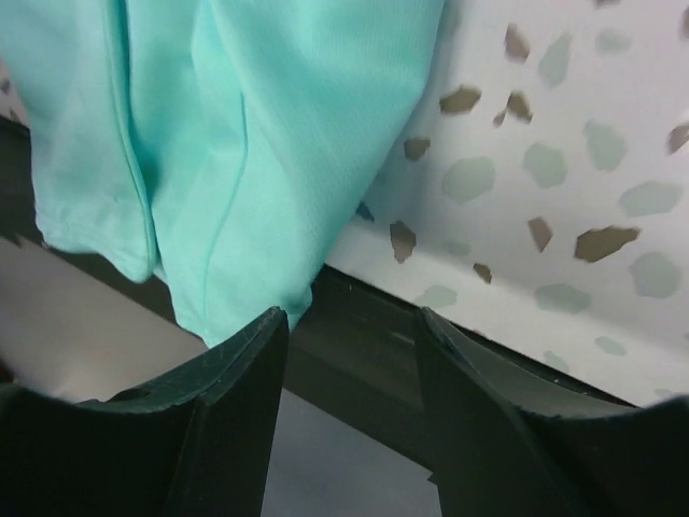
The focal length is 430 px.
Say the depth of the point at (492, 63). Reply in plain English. Looking through the camera, the point at (492, 63) is about 12.8 cm away.
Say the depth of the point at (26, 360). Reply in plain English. Looking through the camera, the point at (26, 360) is about 56.0 cm away.
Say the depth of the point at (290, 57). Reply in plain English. Looking through the camera, the point at (290, 57) is about 12.6 cm away.
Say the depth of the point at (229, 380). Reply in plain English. Looking through the camera, the point at (229, 380) is about 8.5 cm away.
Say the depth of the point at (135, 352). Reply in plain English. Looking through the camera, the point at (135, 352) is about 37.3 cm away.
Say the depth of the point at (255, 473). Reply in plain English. Looking through the camera, the point at (255, 473) is about 10.7 cm away.
